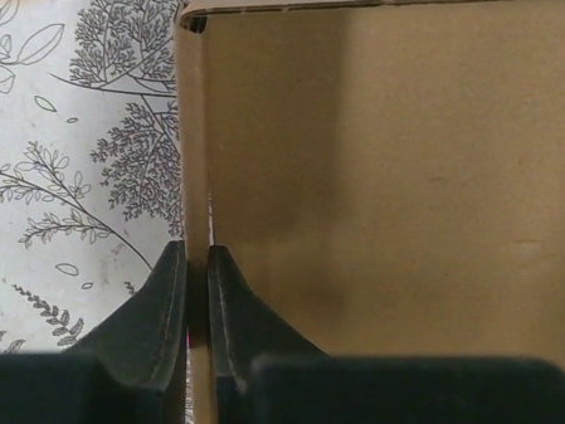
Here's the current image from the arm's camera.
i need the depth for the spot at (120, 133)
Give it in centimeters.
That's 18.0 cm.

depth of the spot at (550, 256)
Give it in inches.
Approximately 6.8 in.

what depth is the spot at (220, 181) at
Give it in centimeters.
I'd estimate 14.9 cm.

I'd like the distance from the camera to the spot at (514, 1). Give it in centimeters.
The spot at (514, 1) sits about 13.8 cm away.

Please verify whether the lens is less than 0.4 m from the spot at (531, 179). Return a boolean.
True

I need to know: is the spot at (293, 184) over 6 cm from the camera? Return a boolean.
True

